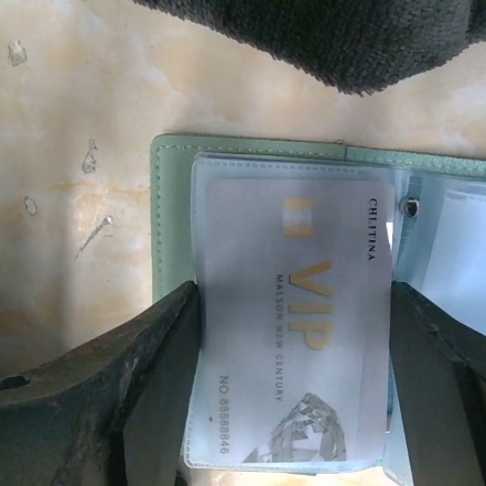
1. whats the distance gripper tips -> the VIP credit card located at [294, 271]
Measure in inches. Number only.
0.6
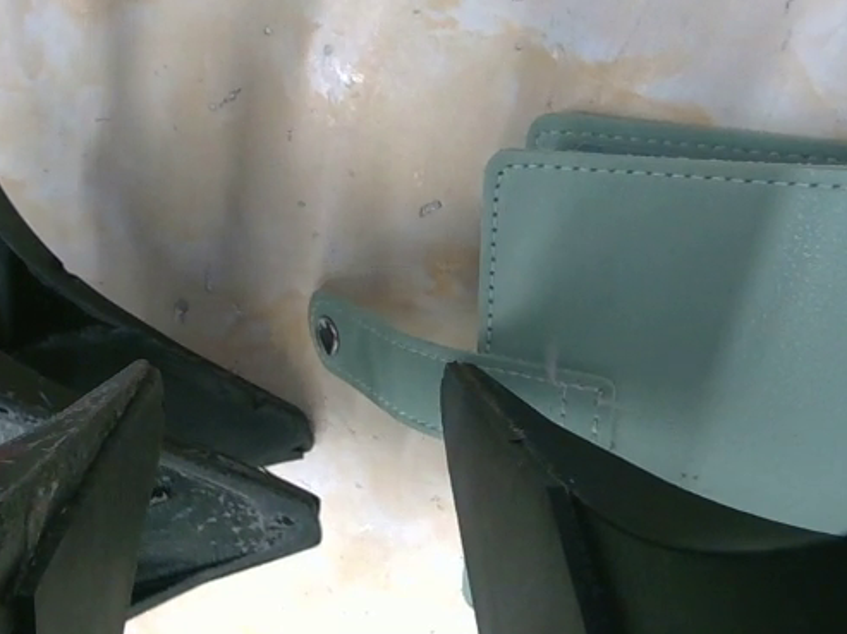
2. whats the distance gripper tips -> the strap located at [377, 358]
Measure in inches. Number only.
1.1
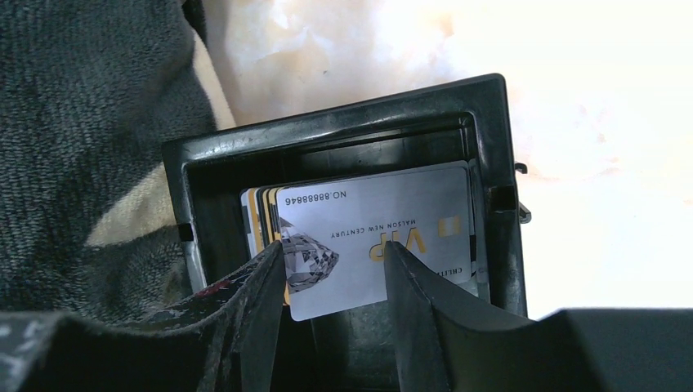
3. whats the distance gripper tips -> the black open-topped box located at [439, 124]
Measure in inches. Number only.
2.5
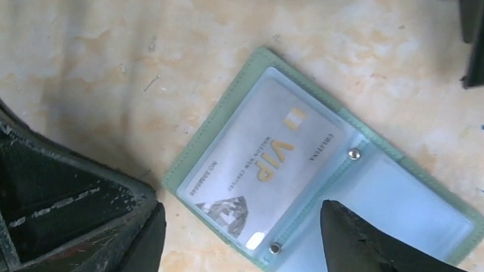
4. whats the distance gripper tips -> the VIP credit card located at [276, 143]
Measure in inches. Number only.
3.0
